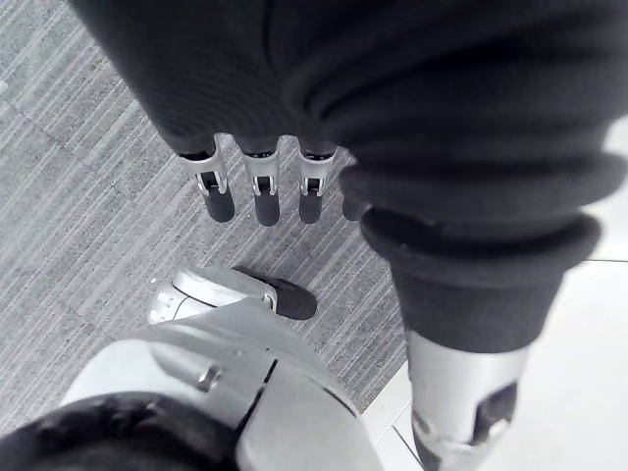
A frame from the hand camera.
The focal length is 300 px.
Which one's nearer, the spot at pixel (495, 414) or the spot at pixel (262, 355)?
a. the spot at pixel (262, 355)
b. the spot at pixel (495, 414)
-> b
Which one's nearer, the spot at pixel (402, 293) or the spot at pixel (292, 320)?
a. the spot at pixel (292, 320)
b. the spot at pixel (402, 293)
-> b
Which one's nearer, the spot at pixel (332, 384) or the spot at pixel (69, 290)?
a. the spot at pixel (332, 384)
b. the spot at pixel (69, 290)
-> a
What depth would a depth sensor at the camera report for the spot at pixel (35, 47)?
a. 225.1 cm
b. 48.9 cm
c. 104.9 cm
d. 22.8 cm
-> b
